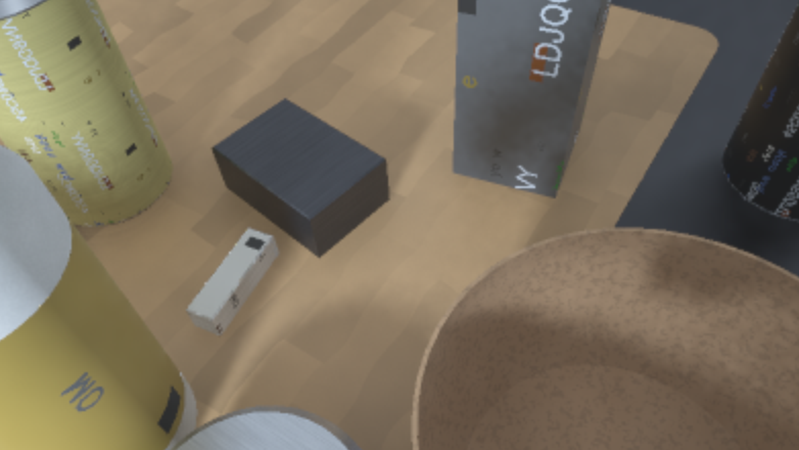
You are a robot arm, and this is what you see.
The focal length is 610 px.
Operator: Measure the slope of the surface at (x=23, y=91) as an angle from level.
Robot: 90°
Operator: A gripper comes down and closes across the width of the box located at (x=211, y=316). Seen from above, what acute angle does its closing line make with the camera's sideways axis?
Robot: 27°
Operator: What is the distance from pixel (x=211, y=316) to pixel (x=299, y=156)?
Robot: 8.8 centimetres
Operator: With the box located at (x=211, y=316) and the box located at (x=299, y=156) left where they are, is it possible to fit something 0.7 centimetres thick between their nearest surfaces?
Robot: yes
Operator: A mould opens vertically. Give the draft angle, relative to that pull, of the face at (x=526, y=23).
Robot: 0°
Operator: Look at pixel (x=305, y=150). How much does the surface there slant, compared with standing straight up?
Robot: 90°
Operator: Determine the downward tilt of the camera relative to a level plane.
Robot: 50°
